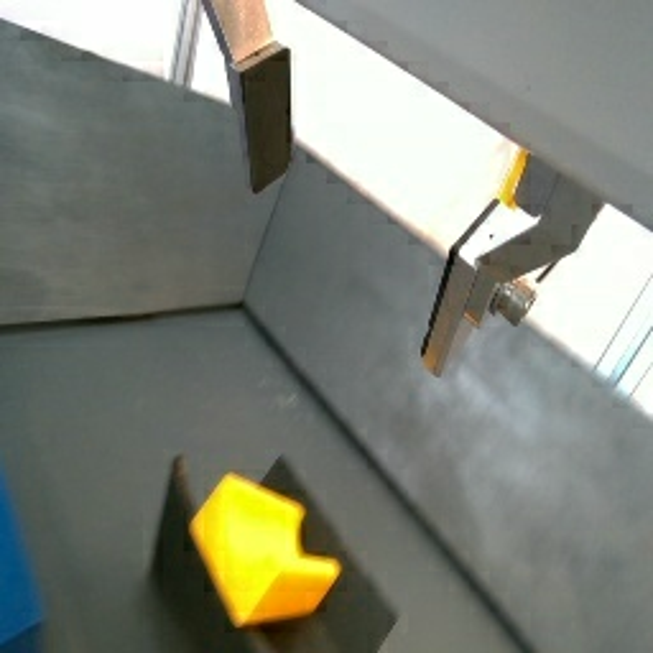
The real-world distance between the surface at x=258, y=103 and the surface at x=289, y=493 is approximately 8.7 in.
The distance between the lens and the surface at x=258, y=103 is 5.5 in.
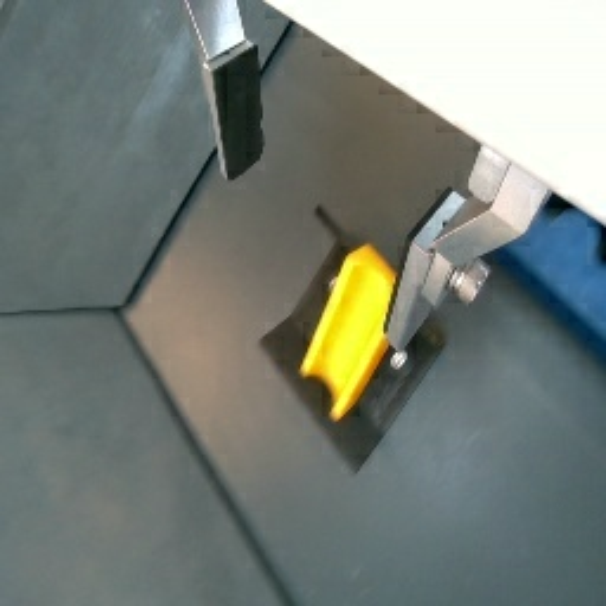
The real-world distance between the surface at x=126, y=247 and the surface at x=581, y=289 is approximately 16.7 in.
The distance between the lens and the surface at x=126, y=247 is 16.6 in.
